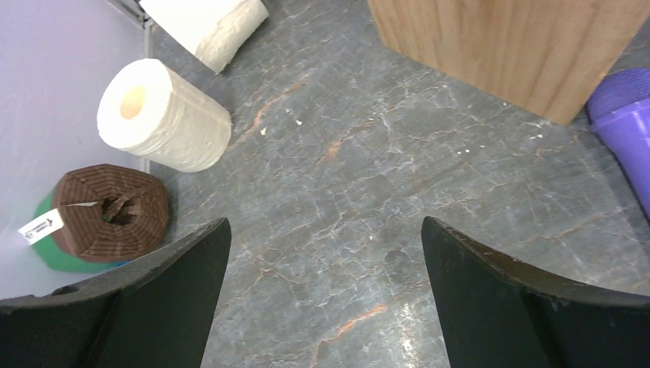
Q1. If the camera pans steadily, which direction, left or right, makes the roll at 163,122 drop out of view soonest? Answer in JSON.
A1. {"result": "right"}

Q2. Someone told to hand over the right one of the roll and the purple cylinder at 619,101, as seen in this photo, gives the roll. Was that wrong? Answer in JSON.
A2. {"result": "yes"}

